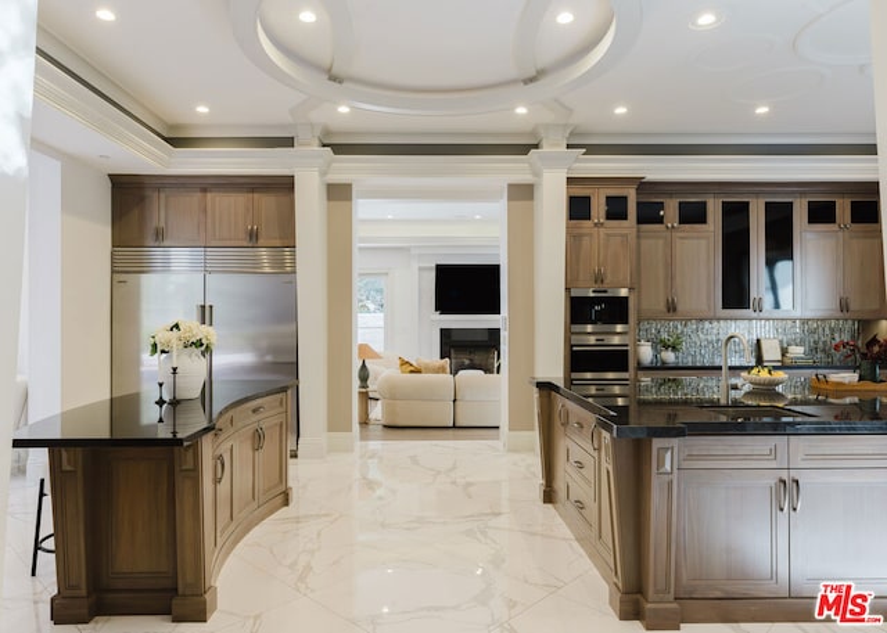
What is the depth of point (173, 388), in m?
3.014
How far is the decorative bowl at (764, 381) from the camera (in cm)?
308.2
